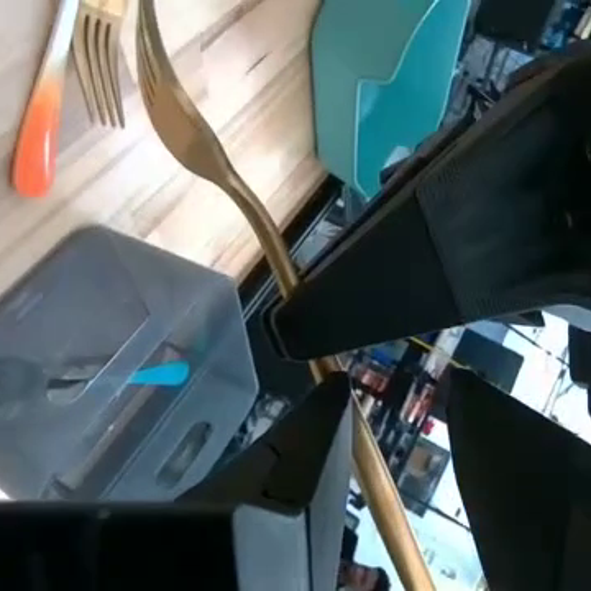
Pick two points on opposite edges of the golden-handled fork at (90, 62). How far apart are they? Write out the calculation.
True size ≈ 1.9 cm
Edges: (75, 62), (116, 63)
Size in pixels = √((116 − 75)² + (63 − 62)²) = 41 px
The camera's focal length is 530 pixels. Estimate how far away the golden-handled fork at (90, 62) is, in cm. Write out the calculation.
Distance from the camera = focal length × true size ÷ size in pixels = 530 × 1.9 ÷ 41 = 24.6 cm
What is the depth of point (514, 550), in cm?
7.4
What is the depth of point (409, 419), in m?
3.041
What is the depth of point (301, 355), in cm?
10.9
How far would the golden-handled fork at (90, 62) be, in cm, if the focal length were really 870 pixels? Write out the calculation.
Distance from the camera = focal length × true size ÷ size in pixels = 870 × 1.9 ÷ 41 = 40.3 cm
